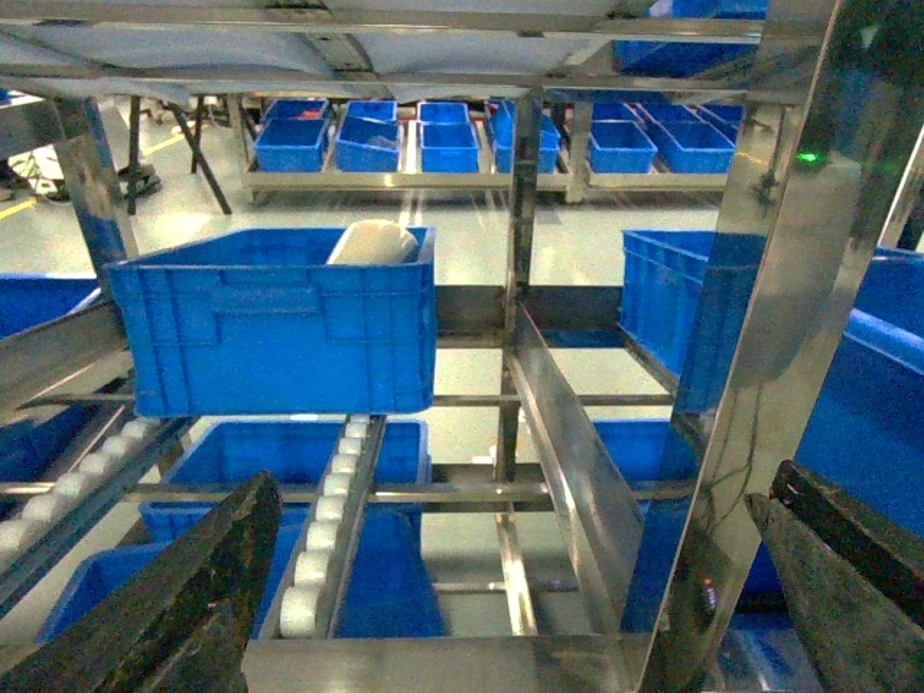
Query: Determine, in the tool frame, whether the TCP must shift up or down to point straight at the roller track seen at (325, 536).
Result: down
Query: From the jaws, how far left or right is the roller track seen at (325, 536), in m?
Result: 0.123 to the left
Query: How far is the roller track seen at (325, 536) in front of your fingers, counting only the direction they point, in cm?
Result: 24.1
